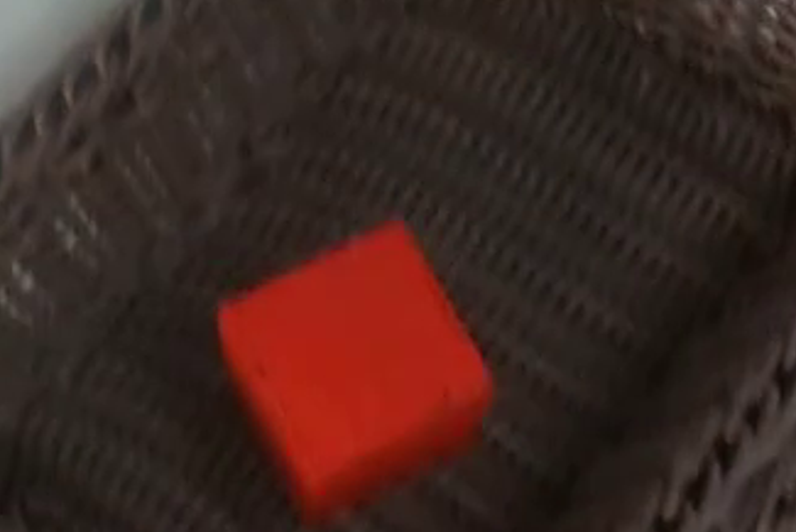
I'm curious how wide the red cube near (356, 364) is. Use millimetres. 54 millimetres
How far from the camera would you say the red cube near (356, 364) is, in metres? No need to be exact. 0.35 metres
